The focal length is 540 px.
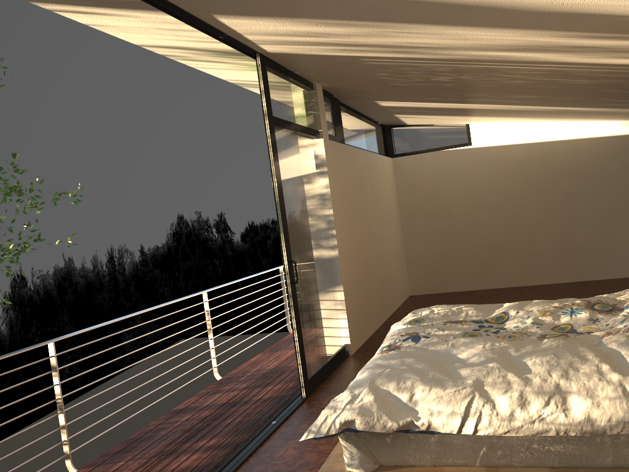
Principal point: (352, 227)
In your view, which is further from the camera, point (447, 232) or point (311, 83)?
point (447, 232)

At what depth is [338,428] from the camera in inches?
81.9

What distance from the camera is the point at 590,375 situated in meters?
1.98

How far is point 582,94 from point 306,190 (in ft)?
9.23

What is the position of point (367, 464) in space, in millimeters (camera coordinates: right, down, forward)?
(56, 923, 2114)

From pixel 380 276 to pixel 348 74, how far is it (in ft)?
8.52

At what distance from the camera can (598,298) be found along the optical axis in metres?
3.20

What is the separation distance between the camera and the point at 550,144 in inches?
280

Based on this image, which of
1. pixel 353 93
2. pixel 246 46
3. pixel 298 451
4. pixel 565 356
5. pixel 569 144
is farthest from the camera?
pixel 569 144

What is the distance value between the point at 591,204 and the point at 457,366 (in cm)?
553

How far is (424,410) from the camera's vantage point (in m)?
2.07

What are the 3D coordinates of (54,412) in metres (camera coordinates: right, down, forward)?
(-15.90, 9.83, 29.00)

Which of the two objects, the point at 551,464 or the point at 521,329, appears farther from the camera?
the point at 521,329

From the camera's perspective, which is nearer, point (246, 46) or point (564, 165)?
point (246, 46)

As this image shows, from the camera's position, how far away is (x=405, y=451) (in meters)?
2.12

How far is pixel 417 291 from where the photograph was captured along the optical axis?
7.74 metres

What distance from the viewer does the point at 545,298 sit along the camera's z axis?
6.33 metres

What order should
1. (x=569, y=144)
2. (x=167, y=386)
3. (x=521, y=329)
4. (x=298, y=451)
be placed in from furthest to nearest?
(x=167, y=386)
(x=569, y=144)
(x=298, y=451)
(x=521, y=329)

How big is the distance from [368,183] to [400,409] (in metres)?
4.32

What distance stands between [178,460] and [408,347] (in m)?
1.54

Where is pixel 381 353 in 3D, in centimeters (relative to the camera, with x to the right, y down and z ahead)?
(14, 61, 265)

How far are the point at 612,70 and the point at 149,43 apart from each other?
3.39m

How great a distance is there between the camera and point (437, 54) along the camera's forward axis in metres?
3.76
